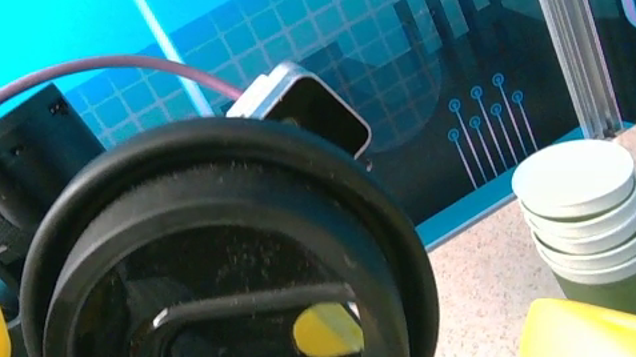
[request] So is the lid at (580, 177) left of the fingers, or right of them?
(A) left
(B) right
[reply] B
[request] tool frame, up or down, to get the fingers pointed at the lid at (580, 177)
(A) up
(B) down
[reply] B
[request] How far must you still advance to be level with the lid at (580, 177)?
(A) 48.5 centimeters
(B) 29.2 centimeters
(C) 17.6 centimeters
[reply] B
